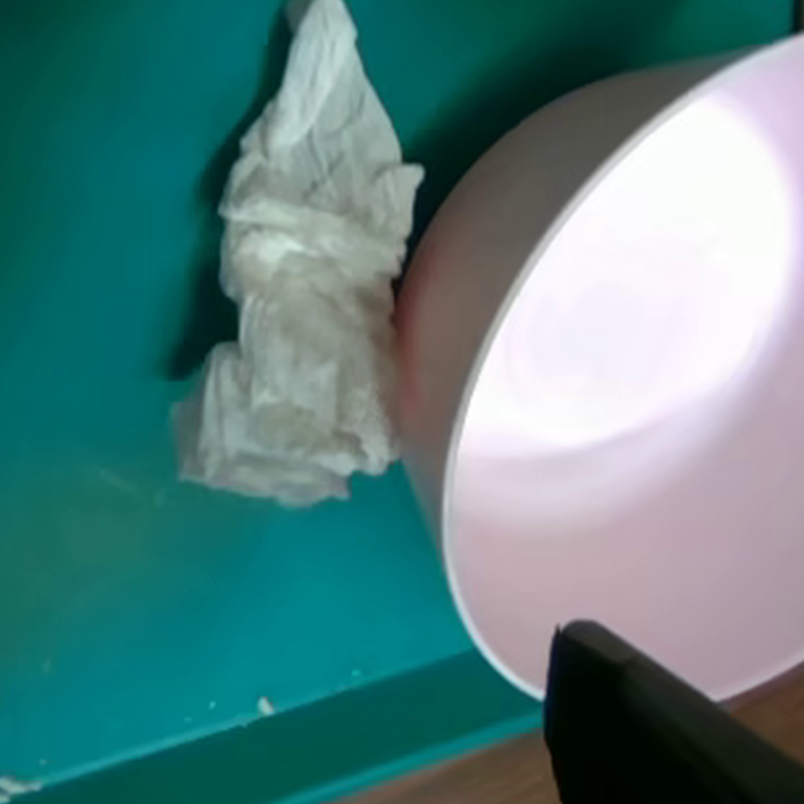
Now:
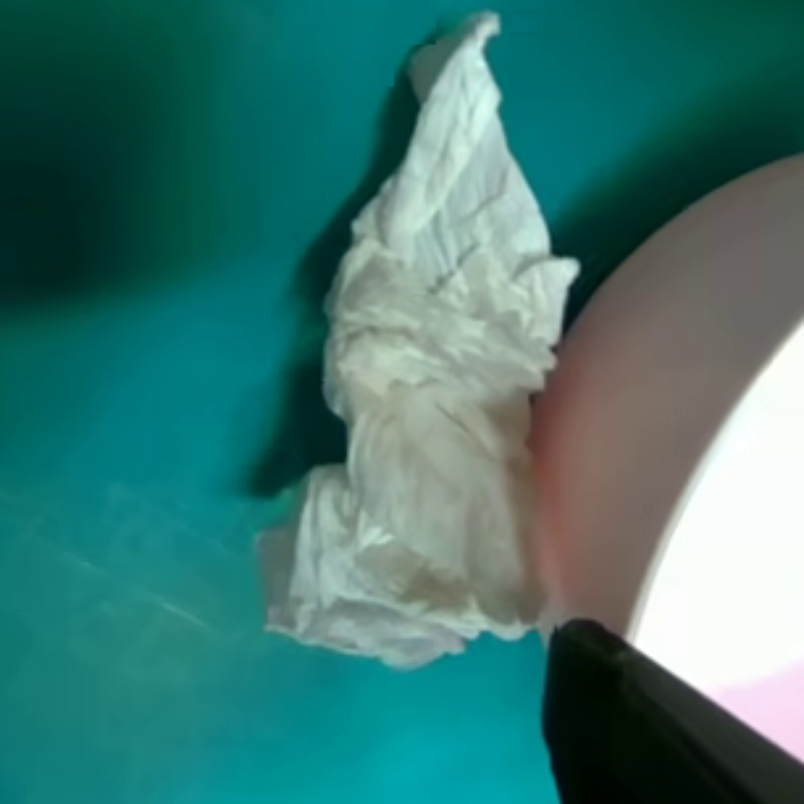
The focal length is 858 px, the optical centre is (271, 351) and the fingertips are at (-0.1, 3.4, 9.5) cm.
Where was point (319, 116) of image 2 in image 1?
[211, 51]
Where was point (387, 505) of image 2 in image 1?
[271, 368]
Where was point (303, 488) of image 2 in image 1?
[207, 363]
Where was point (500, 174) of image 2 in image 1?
[359, 97]
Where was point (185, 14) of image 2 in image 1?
out of view
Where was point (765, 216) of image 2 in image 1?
[563, 131]
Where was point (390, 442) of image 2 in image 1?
[272, 318]
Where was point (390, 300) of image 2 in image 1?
[270, 201]
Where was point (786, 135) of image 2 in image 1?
[600, 65]
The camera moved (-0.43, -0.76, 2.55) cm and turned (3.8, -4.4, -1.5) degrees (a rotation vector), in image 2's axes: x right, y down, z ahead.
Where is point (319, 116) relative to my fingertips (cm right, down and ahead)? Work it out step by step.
In image 1: (211, 51)
Lens distortion: small
With the camera's turn undone = (211, 51) rotated by (-3.8, 4.4, 1.5) degrees = (285, 113)
Disparity in x = 285 − 319 = -34 px
Pixels from centre = 285 − 271 = 14 px
Depth = (focal length × move right − pixels from centre × move ahead) ÷ disparity = (858 × (-0.43) − 14 × 2.55) ÷ (-34) = (-368.94 − 35.7) ÷ (-34) = -404.64 ÷ (-34) = 11.9 cm
Right of the camera = (x − centre x) × depth ÷ focal length = (319 − 271) × 11.9 ÷ 858 = 0.7 cm
Down from the camera = (y − centre y) × depth ÷ focal length = (116 − 351) × 11.9 ÷ 858 = -3.3 cm
From the fingertips = (right, down, depth) − fingertips = (0.7, -3.3, 11.9) − (-0.1, 3.4, 9.5) = (0.8, -6.7, 2.4) cm
Is that point where the fingertips would close? no
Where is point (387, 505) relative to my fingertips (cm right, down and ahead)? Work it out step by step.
In image 1: (271, 368)
Lens distortion: small
With the camera's turn undone = (271, 368) rotated by (-3.8, 4.4, 1.5) degrees = (336, 426)
Disparity in y = 426 − 505 = -79 px
Pixels from centre = 426 − 351 = 75 px
Depth = (focal length × move down − pixels from centre × move ahead) ÷ disparity = (858 × (-0.76) − 75 × 2.55) ÷ (-79) = (-652.08 − 191.25) ÷ (-79) = -843.33 ÷ (-79) = 10.7 cm
Right of the camera = (x − centre x) × depth ÷ focal length = (387 − 271) × 10.7 ÷ 858 = 1.4 cm
Down from the camera = (y − centre y) × depth ÷ focal length = (505 − 351) × 10.7 ÷ 858 = 1.9 cm
From the fingertips = (right, down, depth) − fingertips = (1.4, 1.9, 10.7) − (-0.1, 3.4, 9.5) = (1.5, -1.5, 1.2) cm
Is that point where the fingertips would close? no
